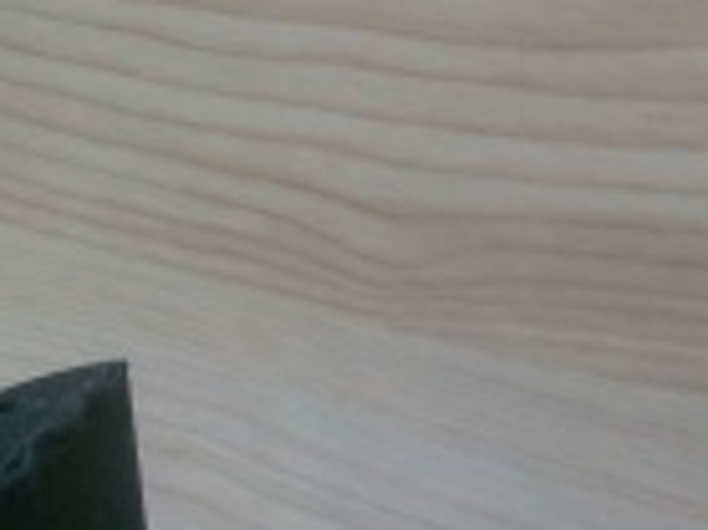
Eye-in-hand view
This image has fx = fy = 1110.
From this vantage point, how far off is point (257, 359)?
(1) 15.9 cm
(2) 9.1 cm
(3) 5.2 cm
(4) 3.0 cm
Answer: (1)
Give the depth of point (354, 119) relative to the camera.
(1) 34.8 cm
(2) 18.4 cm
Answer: (2)
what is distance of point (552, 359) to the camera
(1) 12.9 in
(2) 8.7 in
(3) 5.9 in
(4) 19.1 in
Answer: (3)
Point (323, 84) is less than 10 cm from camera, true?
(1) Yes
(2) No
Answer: (2)
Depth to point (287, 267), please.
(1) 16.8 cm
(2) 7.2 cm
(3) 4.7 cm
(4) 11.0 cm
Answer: (1)
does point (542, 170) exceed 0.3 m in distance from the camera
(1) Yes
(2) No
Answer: (2)
